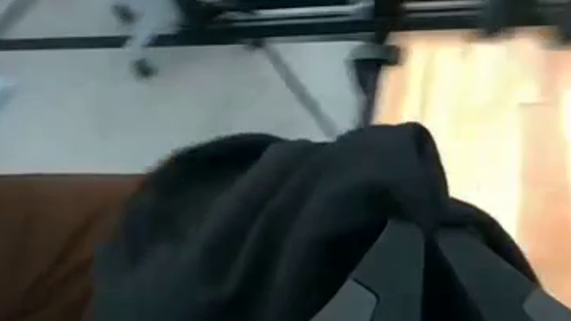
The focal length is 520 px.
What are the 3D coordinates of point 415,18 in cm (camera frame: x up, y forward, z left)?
(16.5, 58.2, -15.1)

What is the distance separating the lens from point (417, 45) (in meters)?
0.574

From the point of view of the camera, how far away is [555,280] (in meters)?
0.370

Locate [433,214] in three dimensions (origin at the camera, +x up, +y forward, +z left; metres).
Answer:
(-0.011, 0.102, -0.030)

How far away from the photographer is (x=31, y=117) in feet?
6.422

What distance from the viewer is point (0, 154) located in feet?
6.166

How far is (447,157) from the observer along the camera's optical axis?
18.51 inches

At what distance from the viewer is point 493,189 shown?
434 millimetres

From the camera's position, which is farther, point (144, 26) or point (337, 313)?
point (144, 26)

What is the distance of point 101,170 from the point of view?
1688 mm

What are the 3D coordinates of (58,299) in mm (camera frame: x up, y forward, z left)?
(-202, 823, 325)

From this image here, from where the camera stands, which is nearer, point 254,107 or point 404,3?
point 404,3

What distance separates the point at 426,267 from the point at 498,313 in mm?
22

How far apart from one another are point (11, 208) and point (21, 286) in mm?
112

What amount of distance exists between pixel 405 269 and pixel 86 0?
2559 millimetres

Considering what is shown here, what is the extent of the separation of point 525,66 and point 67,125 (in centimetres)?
166.6

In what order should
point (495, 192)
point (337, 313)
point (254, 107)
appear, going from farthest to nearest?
1. point (254, 107)
2. point (495, 192)
3. point (337, 313)

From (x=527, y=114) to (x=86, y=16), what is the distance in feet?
7.116

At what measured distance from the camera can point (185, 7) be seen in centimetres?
65.7

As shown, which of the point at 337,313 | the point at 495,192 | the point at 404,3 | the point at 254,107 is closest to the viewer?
the point at 337,313

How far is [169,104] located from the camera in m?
1.784

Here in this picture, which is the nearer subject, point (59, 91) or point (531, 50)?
point (531, 50)

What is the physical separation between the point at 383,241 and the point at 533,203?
0.379 metres
